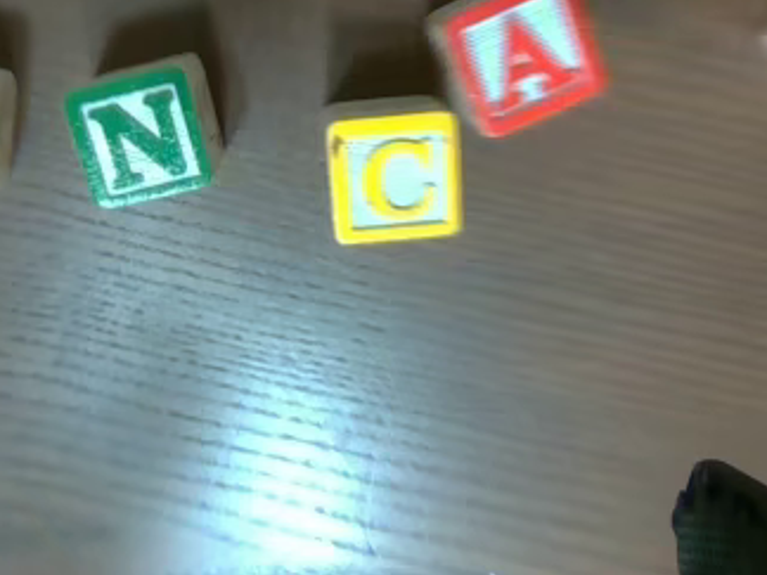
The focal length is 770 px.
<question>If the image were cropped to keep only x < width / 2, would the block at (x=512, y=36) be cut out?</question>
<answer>Yes.</answer>
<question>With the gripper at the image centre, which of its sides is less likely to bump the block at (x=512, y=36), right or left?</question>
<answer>Left.</answer>
